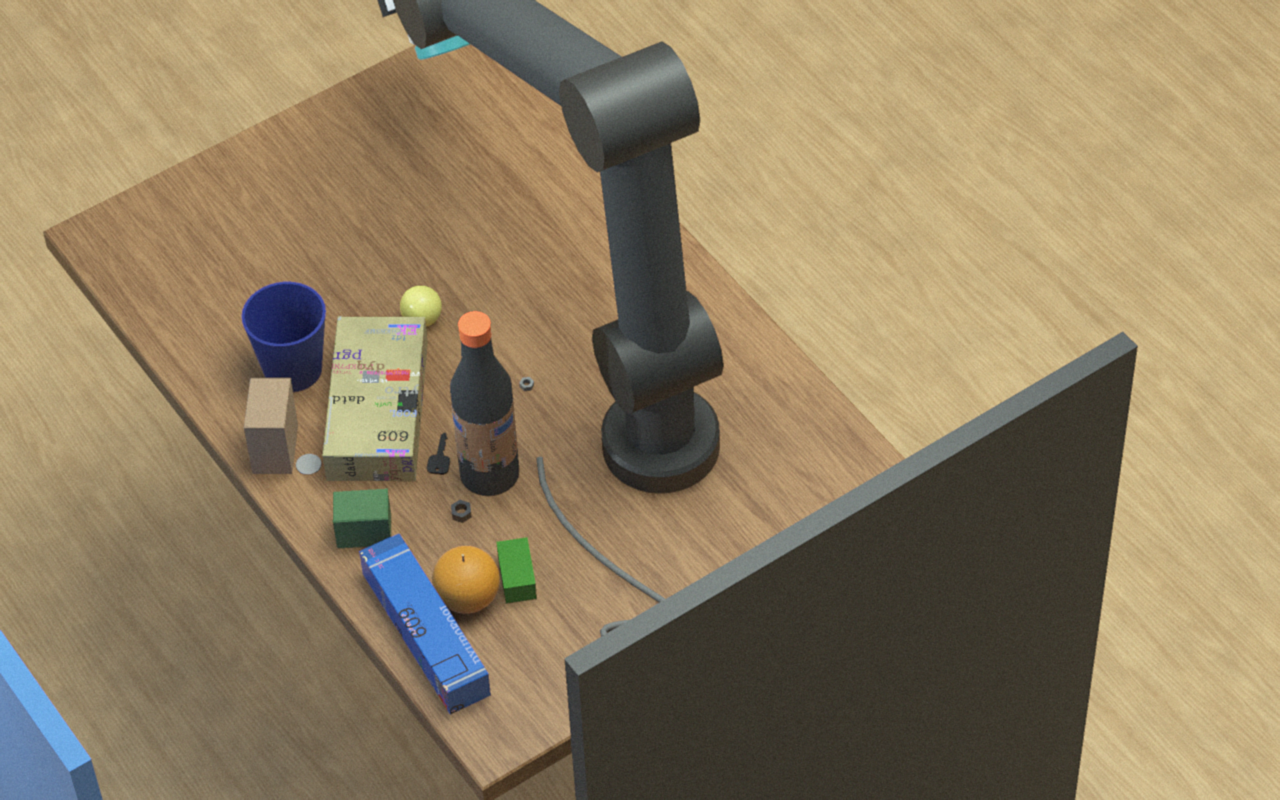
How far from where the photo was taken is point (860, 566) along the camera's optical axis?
283.2 centimetres

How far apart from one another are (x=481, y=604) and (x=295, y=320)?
0.401 meters

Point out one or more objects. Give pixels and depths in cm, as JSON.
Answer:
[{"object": "ball", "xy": [421, 304], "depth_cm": 345.4}, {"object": "block", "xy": [361, 517], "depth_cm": 327.8}]

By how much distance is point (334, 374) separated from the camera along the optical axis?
11.141ft

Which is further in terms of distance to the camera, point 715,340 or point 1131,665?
point 1131,665

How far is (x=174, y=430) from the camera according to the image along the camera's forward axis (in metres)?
4.241

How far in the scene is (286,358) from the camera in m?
3.379

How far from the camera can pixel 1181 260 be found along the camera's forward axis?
172.05 inches

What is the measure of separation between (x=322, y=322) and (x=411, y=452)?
16.5 centimetres

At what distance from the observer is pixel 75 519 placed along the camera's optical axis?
4158 mm

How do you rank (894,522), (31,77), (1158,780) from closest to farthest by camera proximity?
1. (894,522)
2. (1158,780)
3. (31,77)

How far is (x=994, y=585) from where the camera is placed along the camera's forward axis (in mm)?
3004

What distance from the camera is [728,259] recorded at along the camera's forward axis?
439.2cm

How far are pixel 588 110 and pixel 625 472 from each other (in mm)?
473

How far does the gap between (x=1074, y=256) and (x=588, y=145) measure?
148.0 centimetres

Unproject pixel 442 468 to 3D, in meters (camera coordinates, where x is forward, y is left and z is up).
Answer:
(3.367, 0.197, -0.068)

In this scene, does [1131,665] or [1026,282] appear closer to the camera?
[1131,665]

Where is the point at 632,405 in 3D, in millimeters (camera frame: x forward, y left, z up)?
(3230, 7, -5)
